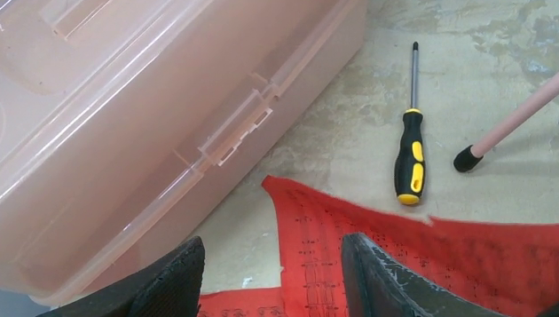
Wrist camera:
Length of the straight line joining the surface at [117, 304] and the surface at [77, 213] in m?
0.234
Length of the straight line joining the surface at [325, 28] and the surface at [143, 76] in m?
0.170
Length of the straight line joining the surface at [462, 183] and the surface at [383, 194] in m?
0.079
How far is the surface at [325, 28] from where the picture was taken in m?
0.350
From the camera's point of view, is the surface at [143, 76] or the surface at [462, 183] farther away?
surface at [462, 183]
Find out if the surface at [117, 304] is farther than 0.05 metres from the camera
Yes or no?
Yes
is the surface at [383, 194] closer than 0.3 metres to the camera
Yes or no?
No
